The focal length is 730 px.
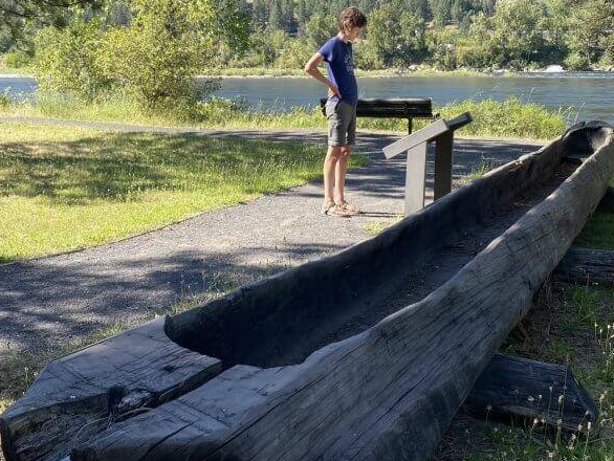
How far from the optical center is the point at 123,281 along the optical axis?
4838 millimetres

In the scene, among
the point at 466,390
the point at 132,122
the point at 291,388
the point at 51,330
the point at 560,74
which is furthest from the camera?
the point at 560,74

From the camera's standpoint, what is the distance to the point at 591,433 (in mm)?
2890

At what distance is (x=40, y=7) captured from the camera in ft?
30.4

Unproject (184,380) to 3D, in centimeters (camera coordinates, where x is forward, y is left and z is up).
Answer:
(195, 32, -39)

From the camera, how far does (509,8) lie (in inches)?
3021

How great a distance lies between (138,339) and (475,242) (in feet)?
10.7

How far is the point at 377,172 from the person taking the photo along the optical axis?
30.2 ft

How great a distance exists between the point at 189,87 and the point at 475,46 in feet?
216

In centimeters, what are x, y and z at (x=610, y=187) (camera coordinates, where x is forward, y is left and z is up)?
(750, -304, 45)

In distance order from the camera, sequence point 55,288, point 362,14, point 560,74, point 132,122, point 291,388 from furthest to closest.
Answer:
point 560,74 → point 132,122 → point 362,14 → point 55,288 → point 291,388

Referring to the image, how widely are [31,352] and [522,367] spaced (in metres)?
2.25

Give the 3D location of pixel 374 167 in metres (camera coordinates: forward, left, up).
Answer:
(9.64, -0.88, 0.84)

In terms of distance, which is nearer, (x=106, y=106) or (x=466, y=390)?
(x=466, y=390)

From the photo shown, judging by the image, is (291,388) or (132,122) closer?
(291,388)

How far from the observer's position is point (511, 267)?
3.33 meters

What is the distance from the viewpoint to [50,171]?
29.6 feet

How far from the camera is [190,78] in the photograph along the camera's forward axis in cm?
1781

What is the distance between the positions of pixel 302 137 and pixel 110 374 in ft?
36.9

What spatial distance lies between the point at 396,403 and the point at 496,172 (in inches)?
149

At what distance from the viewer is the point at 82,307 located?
14.1 feet

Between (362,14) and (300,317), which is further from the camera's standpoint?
(362,14)

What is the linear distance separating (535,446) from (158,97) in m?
16.0
